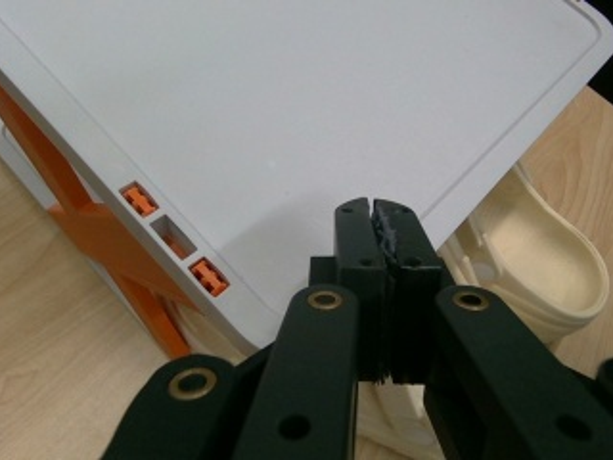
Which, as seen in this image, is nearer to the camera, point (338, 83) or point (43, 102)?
point (43, 102)

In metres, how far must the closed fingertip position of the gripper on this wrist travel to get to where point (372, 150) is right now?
0.037

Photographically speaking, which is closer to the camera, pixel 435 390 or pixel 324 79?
pixel 435 390

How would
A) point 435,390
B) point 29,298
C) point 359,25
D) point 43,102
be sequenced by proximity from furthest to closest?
point 29,298 > point 359,25 > point 43,102 > point 435,390

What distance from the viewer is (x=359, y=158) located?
5.03 inches

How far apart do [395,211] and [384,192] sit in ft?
0.059

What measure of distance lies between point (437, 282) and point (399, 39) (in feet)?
0.380

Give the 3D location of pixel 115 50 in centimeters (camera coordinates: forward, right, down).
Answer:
(12.5, -5.6, -5.3)

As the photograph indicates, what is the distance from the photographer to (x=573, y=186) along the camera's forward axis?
1.284 ft

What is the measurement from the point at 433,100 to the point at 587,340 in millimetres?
276

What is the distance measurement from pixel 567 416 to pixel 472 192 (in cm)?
9.0

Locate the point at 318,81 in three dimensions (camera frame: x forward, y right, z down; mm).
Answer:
(138, 4, -49)

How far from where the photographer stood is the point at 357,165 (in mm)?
124

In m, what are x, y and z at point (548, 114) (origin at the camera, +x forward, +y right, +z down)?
(0.156, 0.095, -0.045)

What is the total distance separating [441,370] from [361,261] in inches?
1.00

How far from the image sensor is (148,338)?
251 mm

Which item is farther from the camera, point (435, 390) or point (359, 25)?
point (359, 25)

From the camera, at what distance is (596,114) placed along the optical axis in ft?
1.500

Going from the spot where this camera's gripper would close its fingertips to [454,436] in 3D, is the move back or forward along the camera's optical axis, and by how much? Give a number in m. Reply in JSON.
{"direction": "back", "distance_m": 0.041}

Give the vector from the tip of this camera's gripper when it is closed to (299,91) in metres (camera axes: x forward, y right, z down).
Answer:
(0.023, -0.019, -0.051)

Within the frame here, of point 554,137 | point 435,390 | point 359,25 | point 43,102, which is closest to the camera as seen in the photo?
point 435,390

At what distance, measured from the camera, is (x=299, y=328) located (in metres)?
0.066

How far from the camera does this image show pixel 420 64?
0.153m

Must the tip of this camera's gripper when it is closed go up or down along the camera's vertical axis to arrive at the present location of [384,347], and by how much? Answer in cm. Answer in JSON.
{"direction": "down", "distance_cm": 1.7}

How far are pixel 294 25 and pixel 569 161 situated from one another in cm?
37.9

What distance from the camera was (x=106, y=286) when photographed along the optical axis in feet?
0.855

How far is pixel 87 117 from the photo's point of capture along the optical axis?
11.0cm
